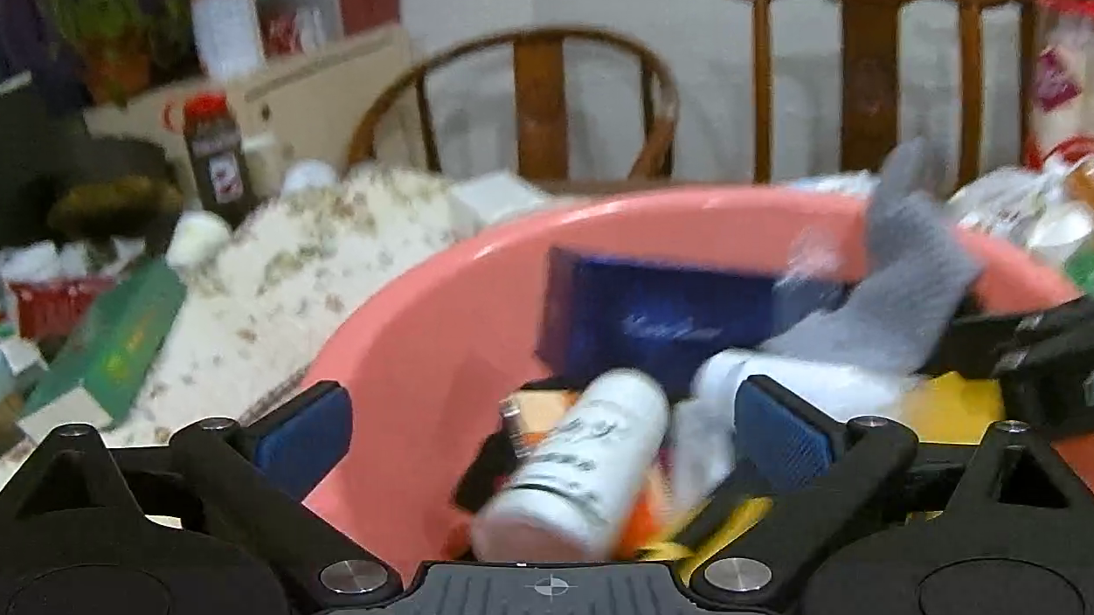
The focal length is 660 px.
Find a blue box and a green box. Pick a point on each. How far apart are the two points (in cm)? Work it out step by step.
Blue box: pixel (653, 317), depth: about 28.8 cm
Green box: pixel (94, 380), depth: about 31.0 cm
Offset in the image plane: about 31.7 cm
Depth offset = 31.0 - 28.8 = 2.2 cm
Total distance = sqrt(offset in the image plane^2 + depth offset^2) = sqrt(31.7^2 + 2.2^2) = 31.8 cm
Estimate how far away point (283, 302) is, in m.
0.461
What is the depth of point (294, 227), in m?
0.564
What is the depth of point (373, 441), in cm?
24.7
